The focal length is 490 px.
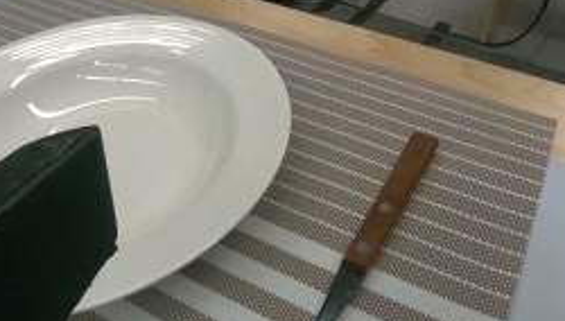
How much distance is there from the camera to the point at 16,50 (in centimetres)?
31.8

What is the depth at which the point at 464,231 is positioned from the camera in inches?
9.70

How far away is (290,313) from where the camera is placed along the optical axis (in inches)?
8.83

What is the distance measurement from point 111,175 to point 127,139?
1.04 inches

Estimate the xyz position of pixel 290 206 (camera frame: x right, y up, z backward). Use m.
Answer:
(0.005, -0.025, -0.265)

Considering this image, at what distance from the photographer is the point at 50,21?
1.327ft

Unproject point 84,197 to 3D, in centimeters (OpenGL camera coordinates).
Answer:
(-3.1, -0.6, -8.0)

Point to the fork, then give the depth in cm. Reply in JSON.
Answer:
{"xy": [355, 270], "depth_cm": 23.0}

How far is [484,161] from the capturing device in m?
0.277

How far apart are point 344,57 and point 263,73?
0.092 metres

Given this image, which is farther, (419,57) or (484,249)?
(419,57)

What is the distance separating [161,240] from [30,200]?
0.156m

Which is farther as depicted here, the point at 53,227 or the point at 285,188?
the point at 285,188

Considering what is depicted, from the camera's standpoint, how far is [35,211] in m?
0.069

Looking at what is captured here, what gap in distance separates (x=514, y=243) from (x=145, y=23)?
0.260 m

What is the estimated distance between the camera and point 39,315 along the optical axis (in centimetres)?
7.0

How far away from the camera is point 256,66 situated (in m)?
0.291

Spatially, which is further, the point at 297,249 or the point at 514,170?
the point at 514,170
